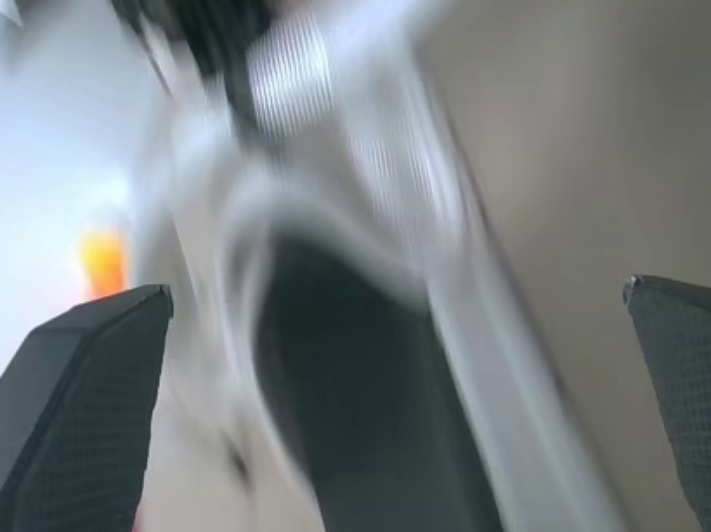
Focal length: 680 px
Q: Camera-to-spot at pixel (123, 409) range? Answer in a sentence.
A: From the viewpoint of this photo, the spot at pixel (123, 409) is 7.9 cm away.
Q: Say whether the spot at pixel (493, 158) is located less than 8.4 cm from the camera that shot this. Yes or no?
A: no
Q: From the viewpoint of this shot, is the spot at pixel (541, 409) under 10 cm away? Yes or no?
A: no
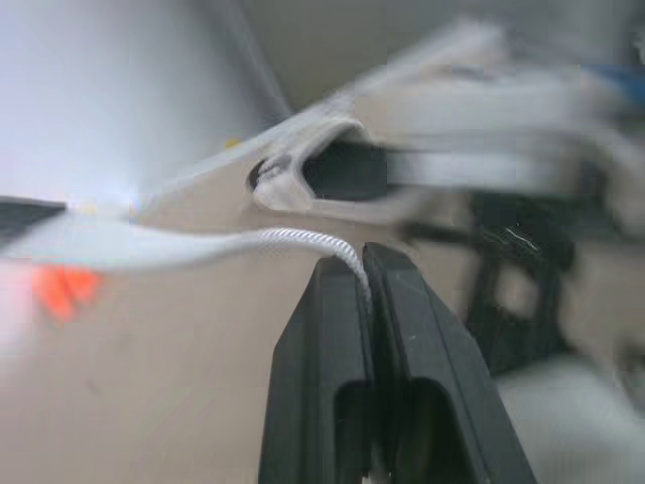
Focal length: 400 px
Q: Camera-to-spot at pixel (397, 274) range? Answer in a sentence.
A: From the viewpoint of this photo, the spot at pixel (397, 274) is 7.4 cm away.
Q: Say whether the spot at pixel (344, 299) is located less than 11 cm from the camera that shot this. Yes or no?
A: yes
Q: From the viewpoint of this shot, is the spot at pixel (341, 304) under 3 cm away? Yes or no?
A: no
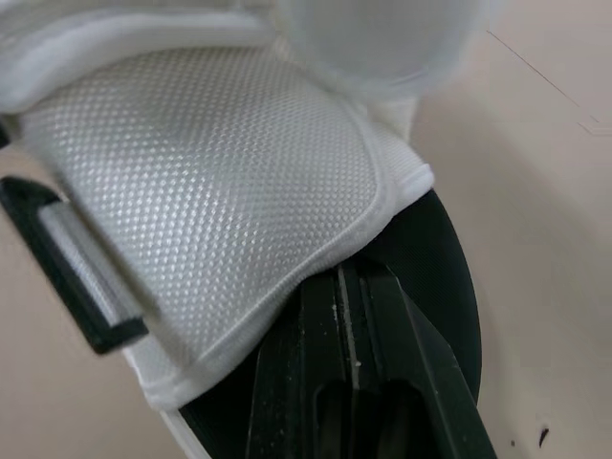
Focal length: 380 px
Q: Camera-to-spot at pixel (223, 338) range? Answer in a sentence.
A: From the viewpoint of this photo, the spot at pixel (223, 338) is 6.8 cm away.
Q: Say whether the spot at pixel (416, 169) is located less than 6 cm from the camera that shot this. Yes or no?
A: no
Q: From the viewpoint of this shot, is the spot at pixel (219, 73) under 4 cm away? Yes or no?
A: no
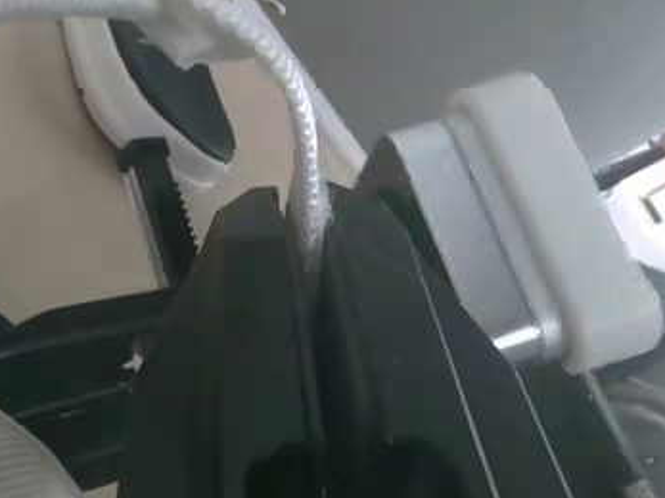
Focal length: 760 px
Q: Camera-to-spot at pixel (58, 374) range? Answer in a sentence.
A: From the viewpoint of this photo, the spot at pixel (58, 374) is 12.3 cm away.
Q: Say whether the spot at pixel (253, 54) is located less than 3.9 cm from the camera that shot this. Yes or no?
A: no
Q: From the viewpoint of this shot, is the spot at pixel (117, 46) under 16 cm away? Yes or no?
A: no
